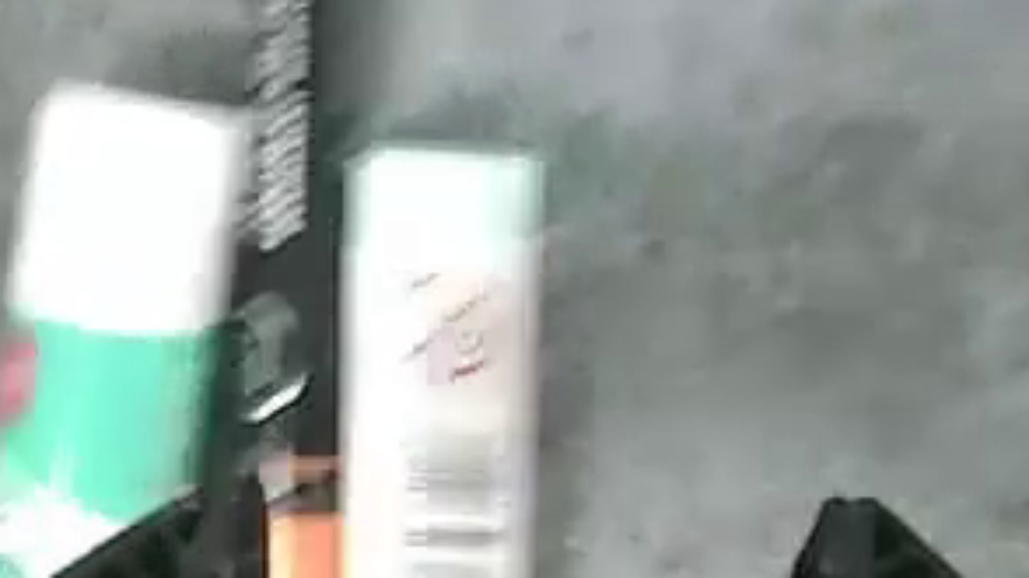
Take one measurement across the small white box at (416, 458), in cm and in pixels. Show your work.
True size ~ 1.8 cm
Edges: (343, 457), (532, 462)
Size in pixels = sqrt((532 - 343)**2 + (462 - 457)**2) = 189 px
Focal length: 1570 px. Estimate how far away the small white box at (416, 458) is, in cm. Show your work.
Depth = focal length * true size / size in pixels = 1570 * 1.8 / 189 = 15.0 cm
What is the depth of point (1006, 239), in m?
0.157
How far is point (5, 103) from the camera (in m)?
0.168
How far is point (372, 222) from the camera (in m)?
0.148
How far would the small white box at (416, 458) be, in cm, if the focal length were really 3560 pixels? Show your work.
Depth = focal length * true size / size in pixels = 3560 * 1.8 / 189 = 33.9 cm
